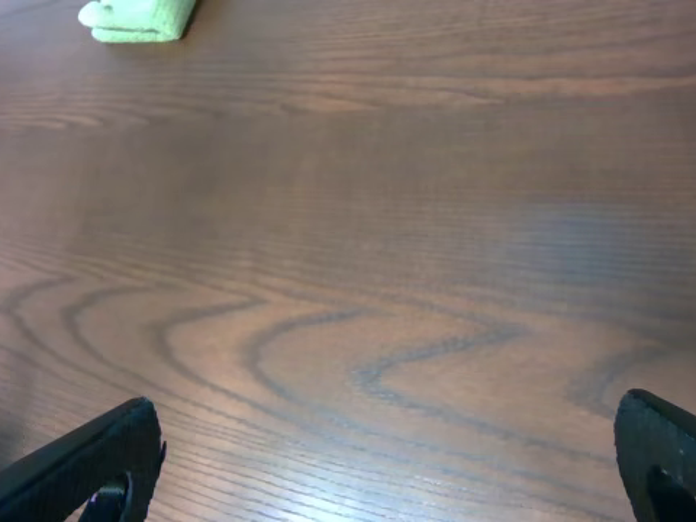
In the actual world, pixel (534, 50) is how far from pixel (242, 335)?
[A] 614 mm
[B] 323 mm
-> [B] 323 mm
Find the distance between pixel (109, 306) and the camera.
[A] 940 mm
[B] 439 mm
-> [B] 439 mm
Which is more close to camera, pixel (31, 286) or pixel (242, 335)?
[A] pixel (242, 335)
[B] pixel (31, 286)
-> [A] pixel (242, 335)
How far does the camera sit from pixel (534, 50)?
[A] 747 mm
[B] 364 mm
-> [B] 364 mm
Which is the far one, pixel (511, 99) or pixel (167, 122)?
[A] pixel (511, 99)
[B] pixel (167, 122)
-> [B] pixel (167, 122)
is pixel (428, 329) closer than 700 mm to the camera
[A] Yes
[B] No
-> [A] Yes
If I drew a straight line from pixel (511, 99) to pixel (109, 306), how long would it be?
[A] 228 mm
[B] 390 mm
[C] 664 mm
-> [B] 390 mm
